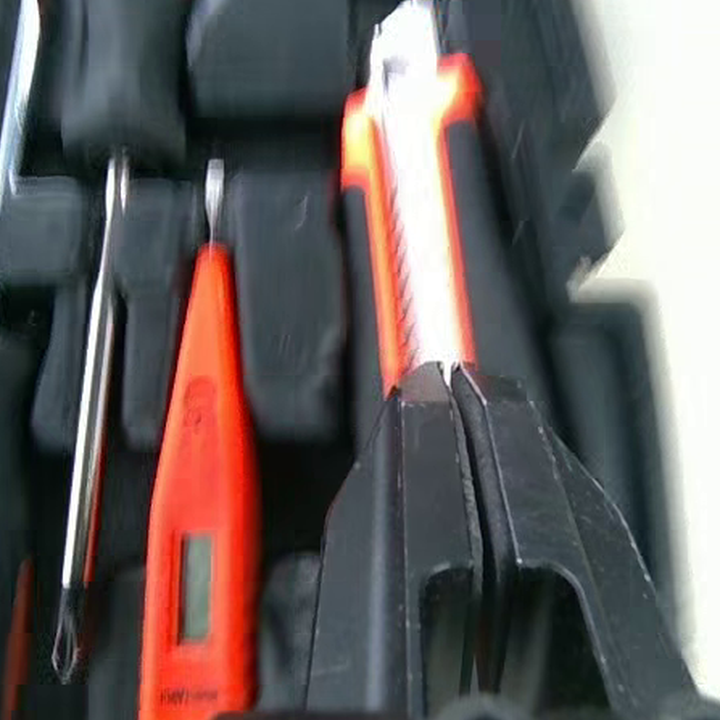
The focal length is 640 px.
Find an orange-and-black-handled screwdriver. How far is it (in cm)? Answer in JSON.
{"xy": [202, 535], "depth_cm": 10.1}
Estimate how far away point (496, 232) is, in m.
0.120
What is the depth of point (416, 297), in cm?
11.5
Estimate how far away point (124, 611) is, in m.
0.104
